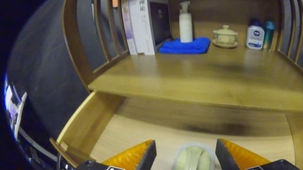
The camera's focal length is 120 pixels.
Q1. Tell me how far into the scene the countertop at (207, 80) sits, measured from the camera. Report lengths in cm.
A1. around 19.7 centimeters

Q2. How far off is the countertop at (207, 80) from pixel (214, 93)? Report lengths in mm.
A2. around 41 millimeters

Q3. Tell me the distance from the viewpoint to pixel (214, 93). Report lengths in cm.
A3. around 16.5 centimeters

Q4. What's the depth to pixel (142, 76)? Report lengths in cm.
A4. around 25.5 centimeters

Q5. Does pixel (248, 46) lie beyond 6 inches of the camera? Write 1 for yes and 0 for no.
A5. 1

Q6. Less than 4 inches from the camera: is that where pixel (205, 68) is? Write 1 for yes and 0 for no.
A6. 0

